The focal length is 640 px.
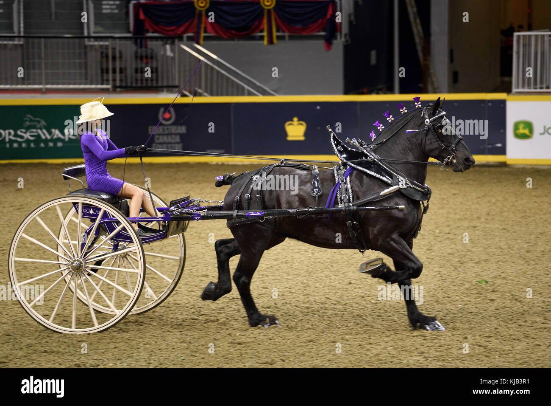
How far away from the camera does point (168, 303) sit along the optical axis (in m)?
6.88

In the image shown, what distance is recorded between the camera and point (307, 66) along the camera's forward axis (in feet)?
68.8

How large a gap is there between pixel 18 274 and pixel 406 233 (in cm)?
472

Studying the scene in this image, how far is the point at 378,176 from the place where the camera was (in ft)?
19.3

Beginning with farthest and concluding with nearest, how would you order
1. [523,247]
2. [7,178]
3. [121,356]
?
[7,178], [523,247], [121,356]

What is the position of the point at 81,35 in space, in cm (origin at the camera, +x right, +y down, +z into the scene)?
(-559, -481, 1842)

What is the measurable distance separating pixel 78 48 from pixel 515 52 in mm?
11857

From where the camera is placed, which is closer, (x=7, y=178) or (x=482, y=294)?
(x=482, y=294)

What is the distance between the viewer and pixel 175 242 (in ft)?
31.6

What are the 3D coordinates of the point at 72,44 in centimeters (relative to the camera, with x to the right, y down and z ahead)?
(-594, -463, 1873)

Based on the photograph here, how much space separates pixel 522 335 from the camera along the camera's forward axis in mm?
5754

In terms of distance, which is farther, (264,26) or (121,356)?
(264,26)

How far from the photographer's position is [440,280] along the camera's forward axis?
7.53m

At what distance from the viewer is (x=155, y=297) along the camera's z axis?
6.43m

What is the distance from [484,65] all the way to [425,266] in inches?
706

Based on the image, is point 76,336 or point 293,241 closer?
point 76,336

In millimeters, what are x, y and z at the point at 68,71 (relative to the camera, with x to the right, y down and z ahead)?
(-5726, -3623, 17719)

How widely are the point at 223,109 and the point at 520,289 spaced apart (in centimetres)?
1063

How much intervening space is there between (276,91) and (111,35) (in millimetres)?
5617

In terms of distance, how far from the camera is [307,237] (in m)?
6.07

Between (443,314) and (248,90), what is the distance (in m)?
14.0

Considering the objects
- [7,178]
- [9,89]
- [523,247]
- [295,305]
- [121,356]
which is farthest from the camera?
[9,89]

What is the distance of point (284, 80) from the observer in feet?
69.4
